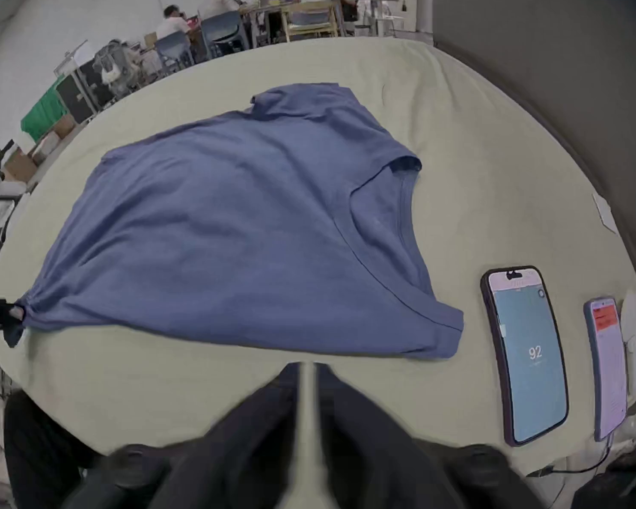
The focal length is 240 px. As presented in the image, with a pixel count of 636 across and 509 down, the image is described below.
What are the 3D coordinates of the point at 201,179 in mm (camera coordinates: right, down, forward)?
(-169, -113, 322)

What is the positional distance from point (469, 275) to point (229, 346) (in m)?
0.233

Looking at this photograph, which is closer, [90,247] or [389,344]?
[389,344]

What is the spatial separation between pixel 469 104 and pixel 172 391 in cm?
67.7

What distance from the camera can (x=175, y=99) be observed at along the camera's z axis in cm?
59.8

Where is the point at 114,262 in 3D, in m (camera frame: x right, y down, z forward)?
(-0.272, 0.007, 0.251)

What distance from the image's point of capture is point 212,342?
0.200 m

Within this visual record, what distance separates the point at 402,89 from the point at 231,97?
0.395 metres

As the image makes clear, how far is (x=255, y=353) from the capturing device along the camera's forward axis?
0.191 metres

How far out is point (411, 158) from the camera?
278 millimetres

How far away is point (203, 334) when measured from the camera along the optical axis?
0.658 feet

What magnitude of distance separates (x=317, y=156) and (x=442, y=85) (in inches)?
16.85

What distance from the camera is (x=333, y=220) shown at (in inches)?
9.88

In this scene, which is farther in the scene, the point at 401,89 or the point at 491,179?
the point at 401,89

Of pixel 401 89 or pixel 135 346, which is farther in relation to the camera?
pixel 401 89

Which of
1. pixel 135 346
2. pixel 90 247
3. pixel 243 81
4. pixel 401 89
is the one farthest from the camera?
pixel 243 81

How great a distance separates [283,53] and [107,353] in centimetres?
104.6

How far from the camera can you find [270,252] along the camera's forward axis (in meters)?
0.240

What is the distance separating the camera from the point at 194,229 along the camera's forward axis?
26.5 cm

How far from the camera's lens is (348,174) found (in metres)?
0.286

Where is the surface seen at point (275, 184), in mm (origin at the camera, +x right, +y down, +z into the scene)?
(-52, -86, 289)

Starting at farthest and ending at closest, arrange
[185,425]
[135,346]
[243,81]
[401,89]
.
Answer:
[243,81] → [401,89] → [135,346] → [185,425]

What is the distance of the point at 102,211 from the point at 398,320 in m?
0.506
